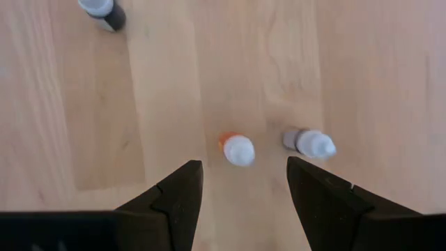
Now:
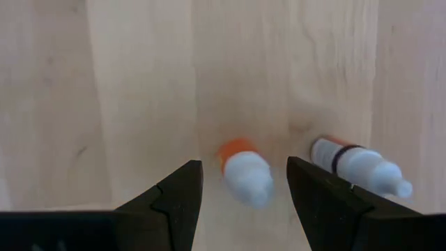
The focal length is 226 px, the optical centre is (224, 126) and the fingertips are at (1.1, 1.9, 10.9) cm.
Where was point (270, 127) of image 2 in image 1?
[253, 122]
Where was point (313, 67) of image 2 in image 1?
[279, 82]
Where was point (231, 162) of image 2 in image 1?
[227, 142]
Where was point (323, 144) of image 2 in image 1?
[289, 131]
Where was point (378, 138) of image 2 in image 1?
[329, 126]
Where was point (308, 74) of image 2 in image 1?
[276, 87]
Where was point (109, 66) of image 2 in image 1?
[143, 88]
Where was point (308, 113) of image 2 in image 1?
[278, 111]
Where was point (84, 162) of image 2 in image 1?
[127, 152]
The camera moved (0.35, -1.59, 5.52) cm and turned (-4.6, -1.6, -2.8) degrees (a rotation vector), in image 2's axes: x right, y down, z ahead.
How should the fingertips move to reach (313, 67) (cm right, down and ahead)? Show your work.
Match in image 1: (279, 82)
Lens distortion: small
Corrected for the turn = (279, 82) rotated by (4.6, 1.6, 2.8) degrees = (289, 65)
Disparity in x = 289 - 313 = -24 px
Pixels from centre = 289 - 224 = 65 px
Depth = (focal length · move right - pixels from centre · move ahead) / disparity = (226 · 0.35 - 65 · 5.52) / (-24) = (79.1 - 358.8) / (-24) = -279.7 / (-24) = 11.7 cm
Right of the camera = (x - centre x) · depth / focal length = (313 - 224) · 11.7 / 226 = 4.6 cm
Down from the camera = (y - centre y) · depth / focal length = (67 - 126) · 11.7 / 226 = -3.1 cm
From the fingertips = (right, down, depth) - fingertips = (4.6, -3.1, 11.7) - (1.1, 1.9, 10.9) = (3.5, -5.0, 0.8) cm
Between the fingers? no
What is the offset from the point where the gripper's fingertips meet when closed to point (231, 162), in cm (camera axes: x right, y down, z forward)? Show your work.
Match in image 1: (227, 142)
Lens distortion: small
Corrected for the turn = (227, 142) rotated by (4.6, 1.6, 2.8) degrees = (233, 124)
Disparity in y = 124 - 162 = -38 px
Pixels from centre = 124 - 126 = -2 px
Depth = (focal length · move down - pixels from centre · move ahead) / disparity = (226 · (-1.59) - (-2) · 5.52) / (-38) = (-359.34 - (-11.04)) / (-38) = -348.3 / (-38) = 9.2 cm
Right of the camera = (x - centre x) · depth / focal length = (231 - 224) · 9.2 / 226 = 0.3 cm
Down from the camera = (y - centre y) · depth / focal length = (162 - 126) · 9.2 / 226 = 1.5 cm
From the fingertips = (right, down, depth) - fingertips = (0.3, 1.5, 9.2) - (1.1, 1.9, 10.9) = (-0.8, -0.4, -1.7) cm
Between the fingers? yes
